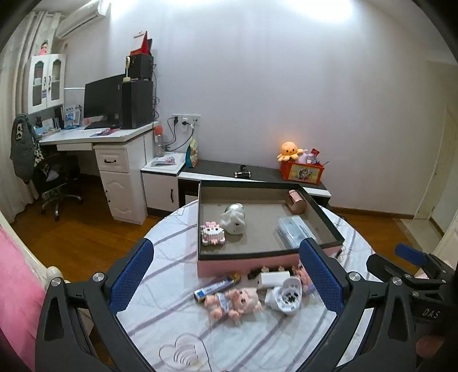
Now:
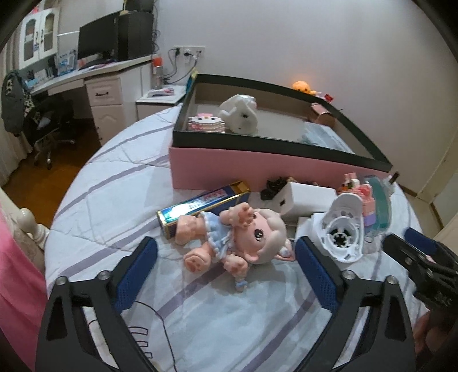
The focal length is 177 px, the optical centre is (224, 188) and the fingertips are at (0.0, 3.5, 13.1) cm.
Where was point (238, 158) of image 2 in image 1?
[233, 263]
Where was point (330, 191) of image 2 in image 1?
[286, 273]
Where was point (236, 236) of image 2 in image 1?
[233, 302]
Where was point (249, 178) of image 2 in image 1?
[240, 270]
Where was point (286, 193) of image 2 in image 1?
[259, 278]
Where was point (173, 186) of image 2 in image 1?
[198, 276]
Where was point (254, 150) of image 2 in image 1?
[241, 259]
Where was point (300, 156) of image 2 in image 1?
[269, 256]
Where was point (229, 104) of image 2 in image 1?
[226, 217]
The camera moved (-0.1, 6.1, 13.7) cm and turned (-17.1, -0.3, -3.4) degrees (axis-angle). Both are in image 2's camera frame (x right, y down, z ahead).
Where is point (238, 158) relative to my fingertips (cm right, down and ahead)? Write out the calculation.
Match in image 1: (233, 263)
Lens distortion: too large to triangulate
Estimated depth ≈ 14.2 cm
Right of the camera = (x − centre x) × depth ÷ focal length = (238 − 224) × 14.2 ÷ 177 = 1.1 cm
Down from the camera = (y − centre y) × depth ÷ focal length = (158 − 188) × 14.2 ÷ 177 = -2.4 cm
Offset = (right, down, depth) − fingertips = (1.1, -2.4, 14.2) − (0.0, 3.5, 13.1) = (1.1, -5.9, 1.1) cm
Is that point where the fingertips would close? no
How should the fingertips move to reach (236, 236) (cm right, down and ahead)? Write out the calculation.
Match in image 1: (233, 302)
Lens distortion: too large to triangulate
Estimated depth ≈ 10.6 cm
Right of the camera = (x − centre x) × depth ÷ focal length = (236 − 224) × 10.6 ÷ 177 = 0.7 cm
Down from the camera = (y − centre y) × depth ÷ focal length = (236 − 188) × 10.6 ÷ 177 = 2.9 cm
Offset = (right, down, depth) − fingertips = (0.7, 2.9, 10.6) − (0.0, 3.5, 13.1) = (0.7, -0.6, -2.5) cm
Is that point where the fingertips would close? maybe
